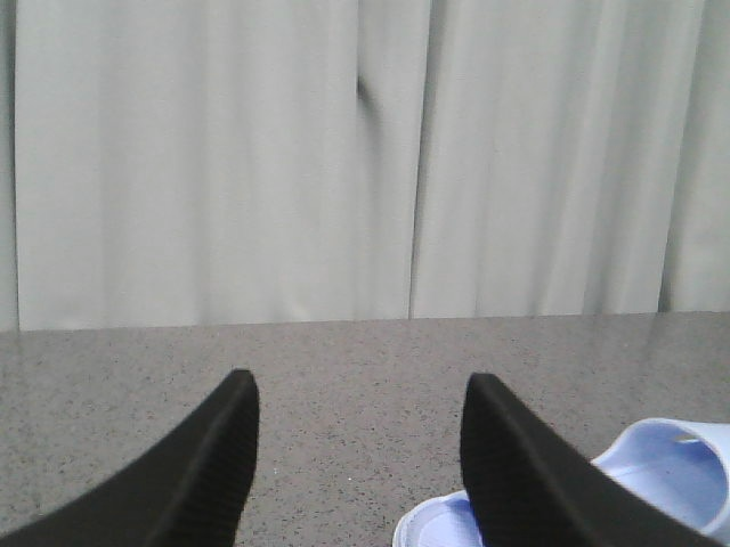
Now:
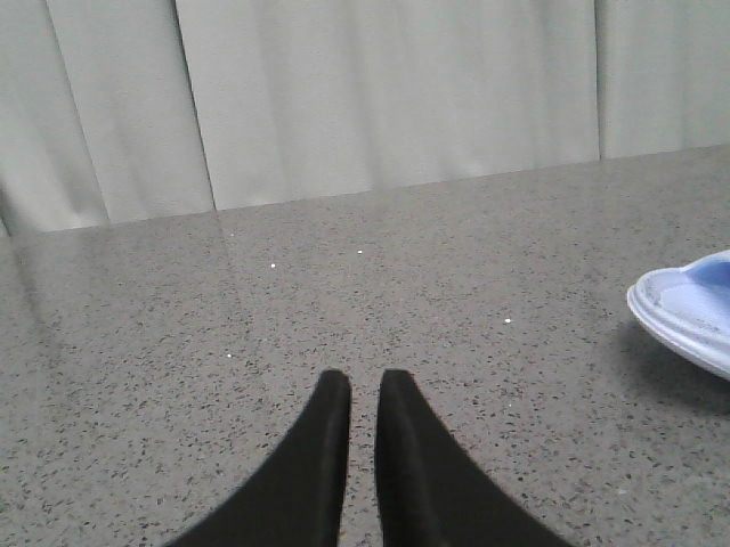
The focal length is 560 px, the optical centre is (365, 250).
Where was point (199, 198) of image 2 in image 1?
[2, 316]
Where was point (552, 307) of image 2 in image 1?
[341, 511]
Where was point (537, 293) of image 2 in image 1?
[331, 491]
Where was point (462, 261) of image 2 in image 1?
[271, 440]
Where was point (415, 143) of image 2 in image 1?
[247, 282]
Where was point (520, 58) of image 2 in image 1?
[350, 224]
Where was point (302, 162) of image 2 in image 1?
[127, 291]
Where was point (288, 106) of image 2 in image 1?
[120, 236]
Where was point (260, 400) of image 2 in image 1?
out of view
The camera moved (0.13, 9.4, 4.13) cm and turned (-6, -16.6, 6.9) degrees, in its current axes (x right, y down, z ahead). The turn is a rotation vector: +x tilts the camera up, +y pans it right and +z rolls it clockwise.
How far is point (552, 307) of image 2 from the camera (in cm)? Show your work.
Same point in image 1: (341, 511)
Lens distortion: small
Without the rotation = (341, 511) rotated by (6, 16.6, -6.9) degrees = (532, 442)
Disparity in y = 442 − 307 = 135 px
Pixels from centre = 442 − 250 = 192 px
Depth = (focal length × move down − pixels from centre × move ahead) ÷ disparity = (560 × 9.4 − 192 × 4.13) ÷ 135 = (5264 − 792.96) ÷ 135 = 4471.04 ÷ 135 = 33.1 cm
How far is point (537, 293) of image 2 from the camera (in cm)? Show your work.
Same point in image 1: (331, 491)
Lens distortion: small
Without the rotation = (331, 491) rotated by (6, 16.6, -6.9) degrees = (519, 423)
Disparity in y = 423 − 293 = 130 px
Pixels from centre = 423 − 250 = 173 px
Depth = (focal length × move down − pixels from centre × move ahead) ÷ disparity = (560 × 9.4 − 173 × 4.13) ÷ 130 = (5264 − 714.49) ÷ 130 = 4549.51 ÷ 130 = 35.0 cm
